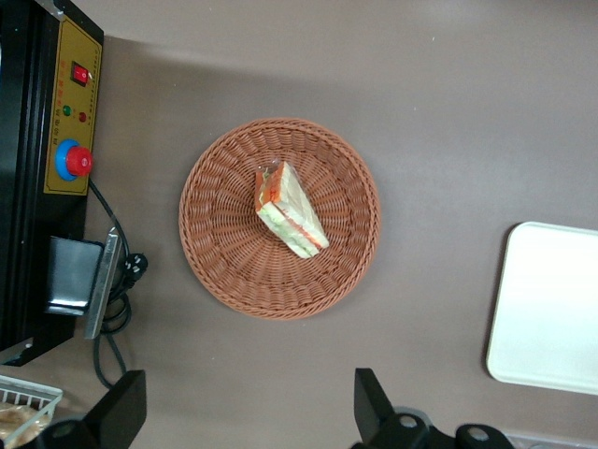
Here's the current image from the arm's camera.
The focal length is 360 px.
What depth does the camera see the surface at [216, 254] at, in m? Roughly is fine.

0.56 metres

The surface at [491, 424] — depth, in m? Roughly is fine.

0.60 metres

The surface at [234, 329] is further than the sandwich located at [289, 211] by how much, in m? Roughly is fine.

0.13 metres

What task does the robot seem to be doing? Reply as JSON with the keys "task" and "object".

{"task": "pick up or place food", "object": "sandwich"}

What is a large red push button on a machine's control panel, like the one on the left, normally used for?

Stopping the machine in an emergency

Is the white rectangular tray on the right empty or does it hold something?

The visible part of the white tray is empty.

Report the depth value at the basket located at [217, 253]. Give it in m. Roughly is fine.

0.56 metres

